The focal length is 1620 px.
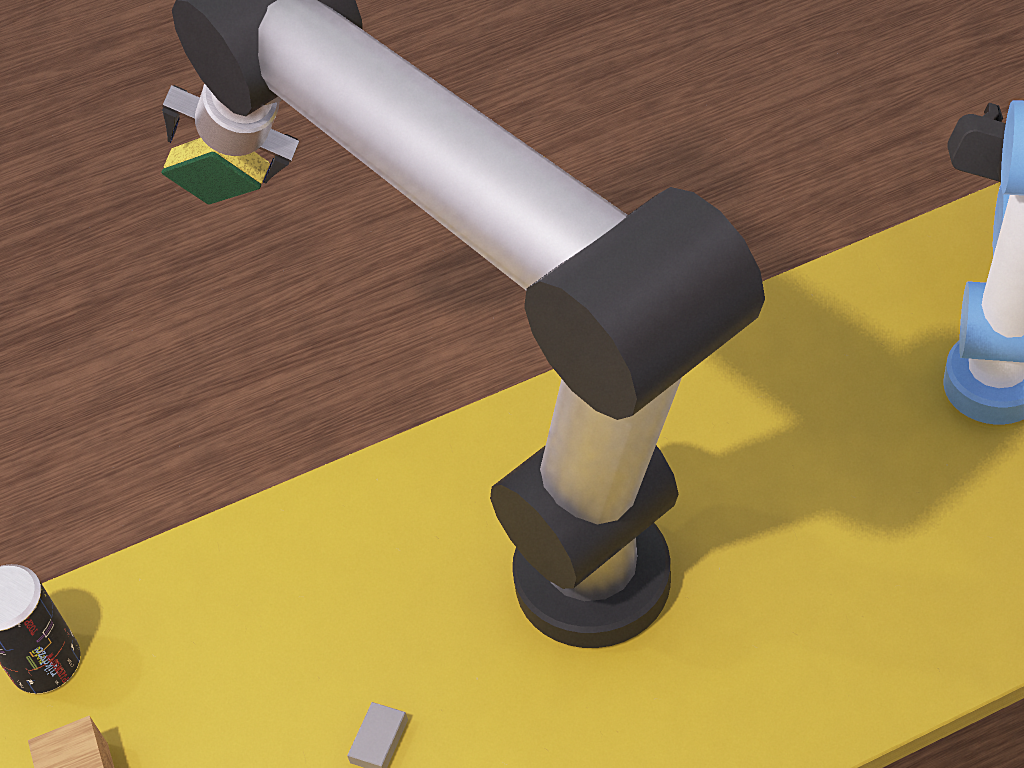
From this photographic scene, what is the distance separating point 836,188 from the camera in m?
2.732

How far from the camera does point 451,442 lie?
1600mm

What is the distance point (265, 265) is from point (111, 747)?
4.653 feet

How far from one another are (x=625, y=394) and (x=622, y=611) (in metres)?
0.427

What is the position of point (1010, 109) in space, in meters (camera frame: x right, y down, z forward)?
(0.387, -0.213, 1.261)

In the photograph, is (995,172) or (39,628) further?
(995,172)

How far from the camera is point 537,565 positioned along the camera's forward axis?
1391mm

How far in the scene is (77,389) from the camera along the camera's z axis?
8.582 feet

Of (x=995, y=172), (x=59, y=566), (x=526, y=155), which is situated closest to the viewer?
(x=526, y=155)

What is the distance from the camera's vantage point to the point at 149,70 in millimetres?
3091

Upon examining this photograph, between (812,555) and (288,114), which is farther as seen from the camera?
(288,114)

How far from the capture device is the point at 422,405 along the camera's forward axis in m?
2.529

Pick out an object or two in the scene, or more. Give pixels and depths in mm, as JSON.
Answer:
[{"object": "sponge", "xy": [214, 171], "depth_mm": 1616}]

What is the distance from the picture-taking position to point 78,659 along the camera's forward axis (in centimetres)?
147.8

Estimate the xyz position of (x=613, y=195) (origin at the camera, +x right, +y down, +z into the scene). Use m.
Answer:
(0.173, -0.322, 2.771)

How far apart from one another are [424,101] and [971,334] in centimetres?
58.0

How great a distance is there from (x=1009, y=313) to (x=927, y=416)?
0.166m

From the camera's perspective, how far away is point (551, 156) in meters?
2.844
